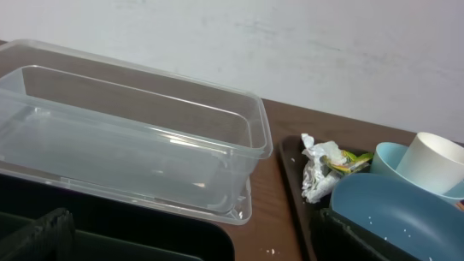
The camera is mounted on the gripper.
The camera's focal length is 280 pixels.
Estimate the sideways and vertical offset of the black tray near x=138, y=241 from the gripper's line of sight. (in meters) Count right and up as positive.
[-0.051, -0.140]
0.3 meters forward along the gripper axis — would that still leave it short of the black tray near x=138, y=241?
nope
